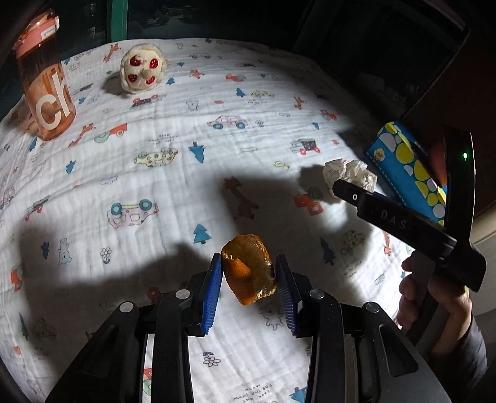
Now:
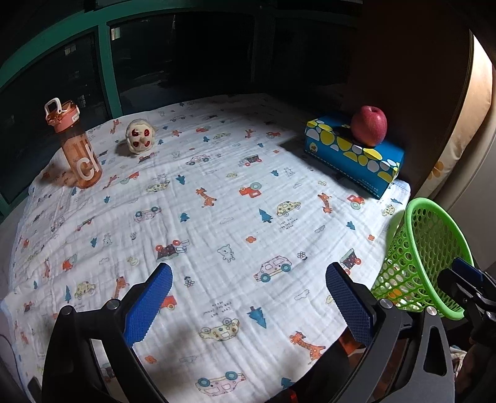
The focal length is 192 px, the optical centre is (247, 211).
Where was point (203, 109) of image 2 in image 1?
[237, 54]
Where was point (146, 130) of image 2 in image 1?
[154, 60]
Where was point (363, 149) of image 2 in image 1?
[437, 188]
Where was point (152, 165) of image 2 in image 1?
[151, 115]
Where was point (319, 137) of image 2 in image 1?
[395, 148]
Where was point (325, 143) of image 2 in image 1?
[400, 159]
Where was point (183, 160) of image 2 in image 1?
[203, 118]
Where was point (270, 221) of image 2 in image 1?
[332, 262]
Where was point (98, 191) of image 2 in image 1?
[62, 148]
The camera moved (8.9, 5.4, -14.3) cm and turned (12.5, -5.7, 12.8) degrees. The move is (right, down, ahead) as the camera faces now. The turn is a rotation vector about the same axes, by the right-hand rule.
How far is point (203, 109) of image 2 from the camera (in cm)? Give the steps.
In image 1: (237, 54)
Lens distortion: too large to triangulate
Depth by eye ≈ 61.0 cm
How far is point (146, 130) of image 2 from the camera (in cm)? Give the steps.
In image 1: (154, 60)
Lens distortion: too large to triangulate
Depth by eye ≈ 39.7 cm
